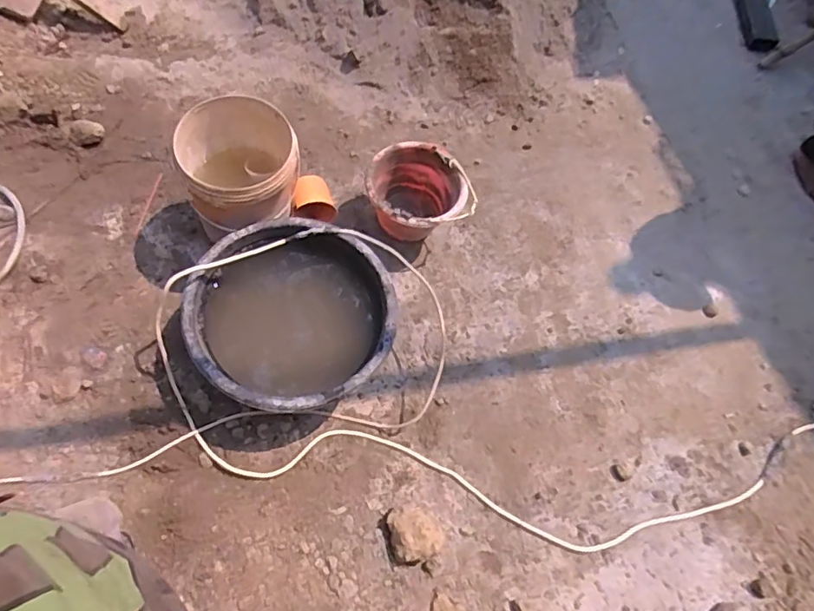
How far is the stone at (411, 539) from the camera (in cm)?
130.1
